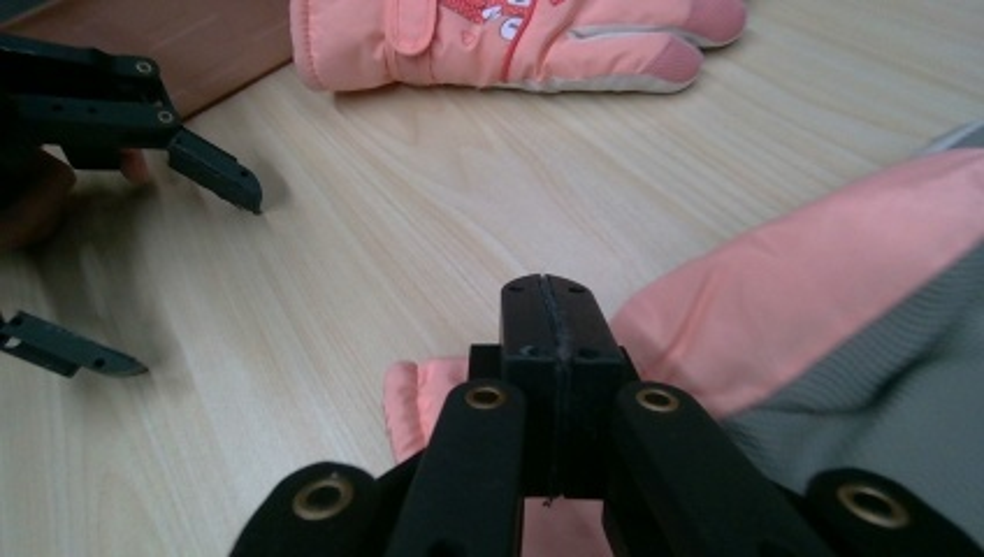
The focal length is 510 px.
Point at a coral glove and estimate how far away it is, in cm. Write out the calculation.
Location: (537, 45)
Endpoints: (295, 46), (699, 46)
Size in pixels = 699 - 295 = 404 px
True size ≈ 17.7 cm
Depth = focal length · true size / size in pixels = 510 · 17.7 / 404 = 22.3 cm
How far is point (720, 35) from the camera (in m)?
0.216
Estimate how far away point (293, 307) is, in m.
0.200
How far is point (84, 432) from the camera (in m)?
0.190
